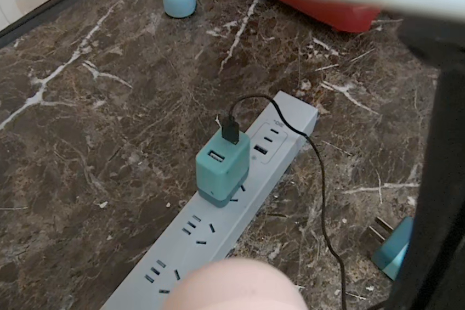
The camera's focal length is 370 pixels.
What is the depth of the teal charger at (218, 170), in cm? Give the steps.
Actual size ≈ 5.6 cm
Opposite edges: (200, 195), (245, 133)
Apparent size = √((245 − 200)² + (195 − 133)²) = 77 px
Depth = focal length × actual size ÷ apparent size = 370 × 5.6 ÷ 77 = 26.9 cm
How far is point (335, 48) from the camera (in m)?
0.449
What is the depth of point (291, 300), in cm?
8.8
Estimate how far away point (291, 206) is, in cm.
33.0
